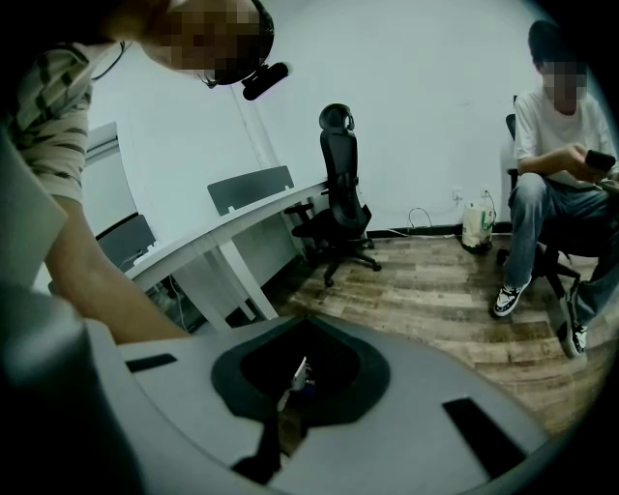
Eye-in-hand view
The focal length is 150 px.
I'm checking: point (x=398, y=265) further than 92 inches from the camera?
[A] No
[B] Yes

[A] No

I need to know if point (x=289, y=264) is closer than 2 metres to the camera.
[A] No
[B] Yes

[B] Yes

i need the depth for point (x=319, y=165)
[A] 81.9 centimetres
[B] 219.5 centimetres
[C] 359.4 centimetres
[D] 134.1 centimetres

[D] 134.1 centimetres

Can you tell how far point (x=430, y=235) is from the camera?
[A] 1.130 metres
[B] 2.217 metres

[A] 1.130 metres

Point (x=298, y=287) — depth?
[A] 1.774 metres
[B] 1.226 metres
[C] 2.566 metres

[B] 1.226 metres

